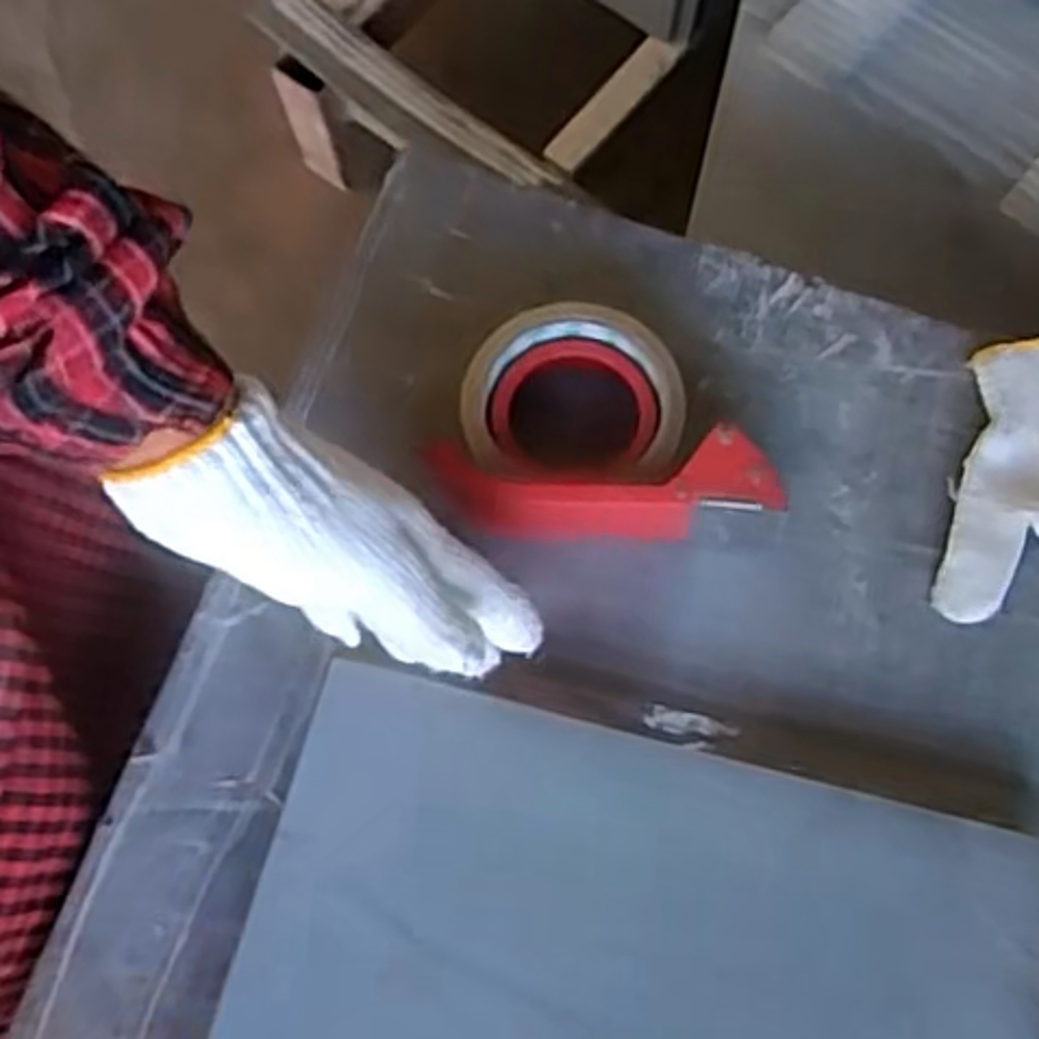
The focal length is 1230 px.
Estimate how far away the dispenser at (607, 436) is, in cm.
53.5
